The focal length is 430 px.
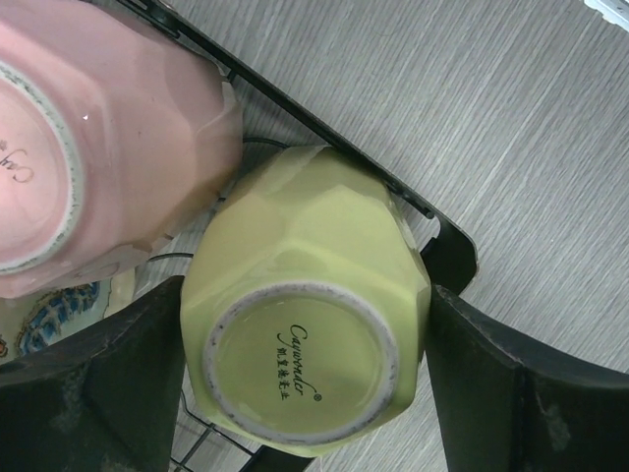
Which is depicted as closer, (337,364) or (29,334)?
(337,364)

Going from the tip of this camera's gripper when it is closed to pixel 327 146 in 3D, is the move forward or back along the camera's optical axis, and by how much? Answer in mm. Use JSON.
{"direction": "forward", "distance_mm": 68}

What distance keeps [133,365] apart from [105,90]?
0.058m

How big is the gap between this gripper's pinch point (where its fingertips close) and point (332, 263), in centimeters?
5.3

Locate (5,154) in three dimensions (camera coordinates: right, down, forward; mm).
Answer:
(-64, -17, 89)

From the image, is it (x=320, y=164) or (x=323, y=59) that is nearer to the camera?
(x=320, y=164)

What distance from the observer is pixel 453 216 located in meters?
0.236

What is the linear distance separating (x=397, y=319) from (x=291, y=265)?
2.9cm

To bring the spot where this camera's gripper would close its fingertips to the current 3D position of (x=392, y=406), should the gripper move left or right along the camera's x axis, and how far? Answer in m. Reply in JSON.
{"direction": "right", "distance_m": 0.021}

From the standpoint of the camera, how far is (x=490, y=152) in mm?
224

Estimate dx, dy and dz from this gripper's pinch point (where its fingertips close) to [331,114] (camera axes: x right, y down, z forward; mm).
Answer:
(10, -82, 68)

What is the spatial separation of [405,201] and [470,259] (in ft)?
0.218

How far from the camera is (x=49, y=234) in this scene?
9.2 cm

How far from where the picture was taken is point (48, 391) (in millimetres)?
62

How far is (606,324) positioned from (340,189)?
0.223 meters

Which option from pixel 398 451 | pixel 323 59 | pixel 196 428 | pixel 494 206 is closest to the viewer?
pixel 323 59

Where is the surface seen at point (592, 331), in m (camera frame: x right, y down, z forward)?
(0.173, 0.059, 0.259)

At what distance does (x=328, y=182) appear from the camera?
0.458 feet

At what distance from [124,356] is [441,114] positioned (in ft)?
0.620

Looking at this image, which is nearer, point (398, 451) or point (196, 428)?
point (196, 428)

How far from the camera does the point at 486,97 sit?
21.6 centimetres

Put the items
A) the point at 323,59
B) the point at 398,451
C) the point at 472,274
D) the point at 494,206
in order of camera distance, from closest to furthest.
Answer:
the point at 472,274, the point at 323,59, the point at 494,206, the point at 398,451

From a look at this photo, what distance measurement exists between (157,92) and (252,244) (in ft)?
0.146

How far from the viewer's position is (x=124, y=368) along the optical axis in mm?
86

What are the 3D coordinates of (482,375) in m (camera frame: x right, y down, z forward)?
(0.036, 0.029, 0.089)

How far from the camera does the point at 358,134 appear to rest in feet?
0.723

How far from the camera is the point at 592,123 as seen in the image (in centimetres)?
22.1
